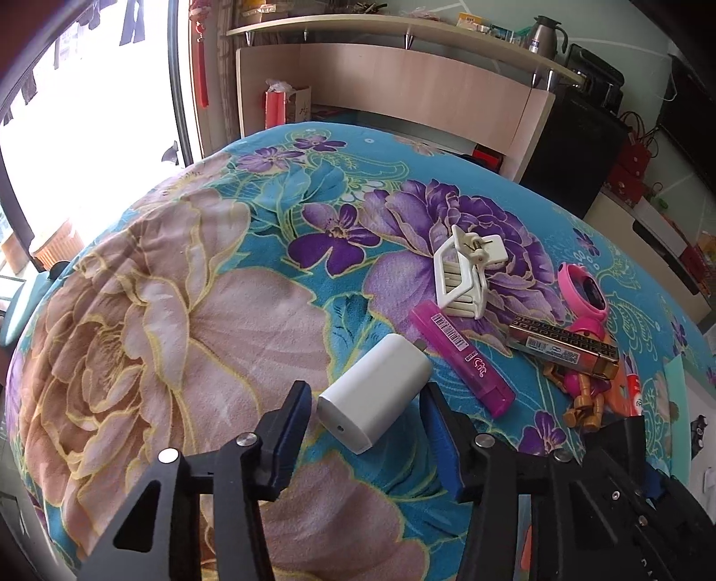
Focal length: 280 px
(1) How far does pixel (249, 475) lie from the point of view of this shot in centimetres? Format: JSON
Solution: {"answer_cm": 6.2}
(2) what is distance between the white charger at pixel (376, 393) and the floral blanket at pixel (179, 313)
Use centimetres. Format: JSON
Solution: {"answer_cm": 12.9}
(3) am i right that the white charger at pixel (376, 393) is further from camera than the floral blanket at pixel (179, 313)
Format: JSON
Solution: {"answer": false}
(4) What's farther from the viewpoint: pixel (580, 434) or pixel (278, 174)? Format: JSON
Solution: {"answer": "pixel (278, 174)"}
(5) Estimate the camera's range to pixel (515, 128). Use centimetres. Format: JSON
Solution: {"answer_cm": 90.9}
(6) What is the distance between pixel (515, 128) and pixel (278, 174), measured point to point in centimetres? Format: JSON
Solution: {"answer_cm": 126.5}
